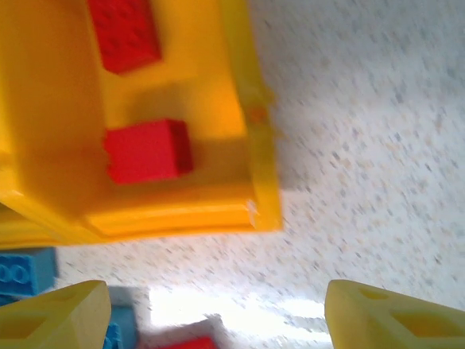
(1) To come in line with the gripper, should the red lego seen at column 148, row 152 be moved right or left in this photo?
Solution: right
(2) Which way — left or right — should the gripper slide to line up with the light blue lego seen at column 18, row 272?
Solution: left
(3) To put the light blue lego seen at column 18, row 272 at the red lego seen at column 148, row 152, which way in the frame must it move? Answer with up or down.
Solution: up
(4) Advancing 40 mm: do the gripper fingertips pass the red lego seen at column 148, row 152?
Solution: no
